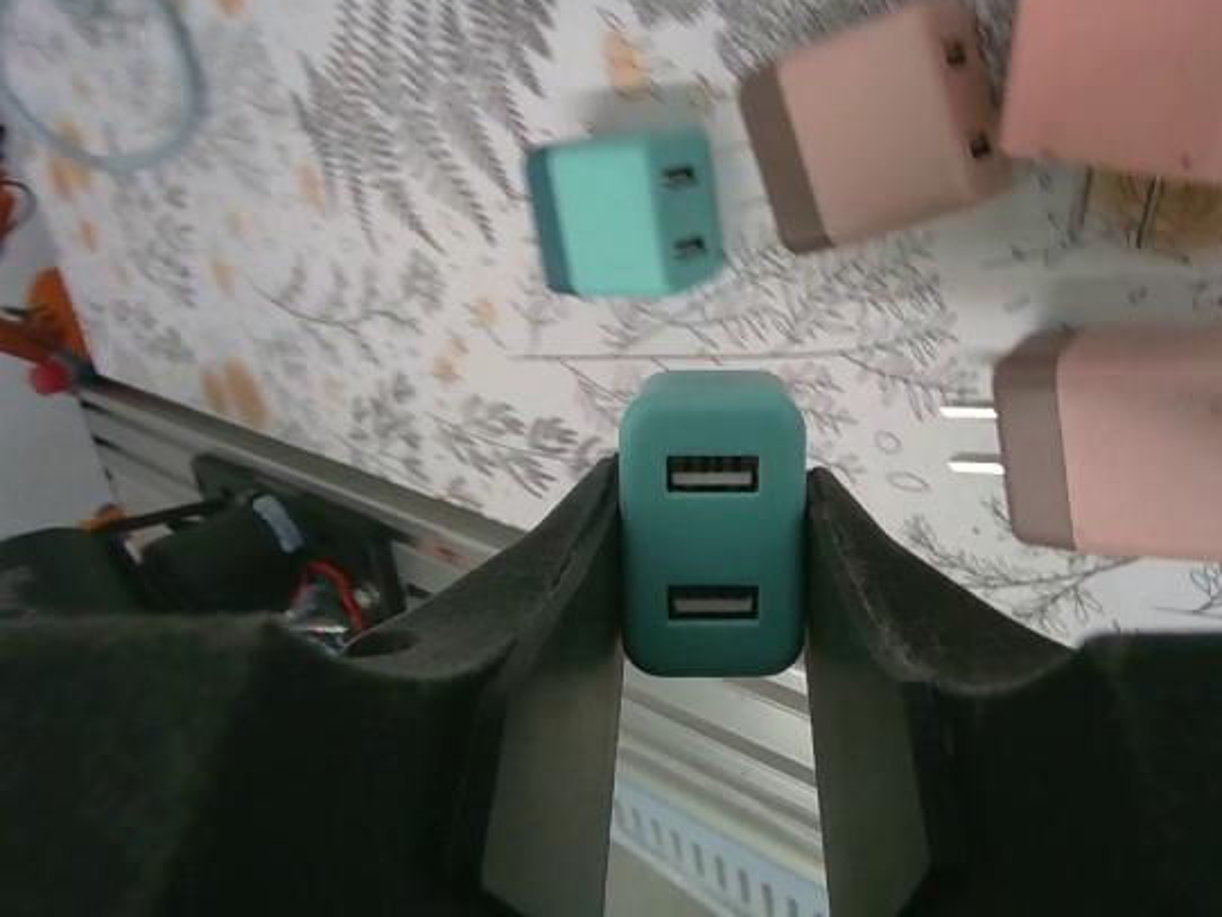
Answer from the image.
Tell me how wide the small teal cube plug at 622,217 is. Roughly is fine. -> 0.05 m.
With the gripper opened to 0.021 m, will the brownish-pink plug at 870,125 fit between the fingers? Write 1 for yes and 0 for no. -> 0
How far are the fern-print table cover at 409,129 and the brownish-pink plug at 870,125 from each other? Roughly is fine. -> 0.19 m.
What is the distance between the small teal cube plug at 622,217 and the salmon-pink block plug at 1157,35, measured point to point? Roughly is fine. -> 0.13 m.
